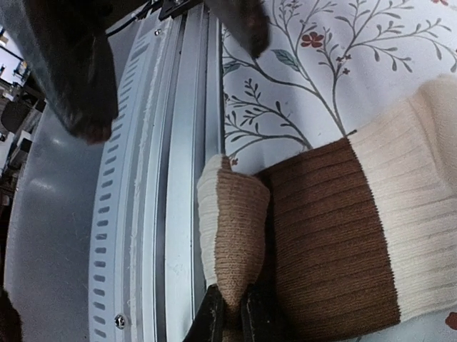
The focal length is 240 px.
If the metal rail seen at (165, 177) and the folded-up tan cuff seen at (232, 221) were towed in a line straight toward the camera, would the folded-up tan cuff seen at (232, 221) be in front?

yes

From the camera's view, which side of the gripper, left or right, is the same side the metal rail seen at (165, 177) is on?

left

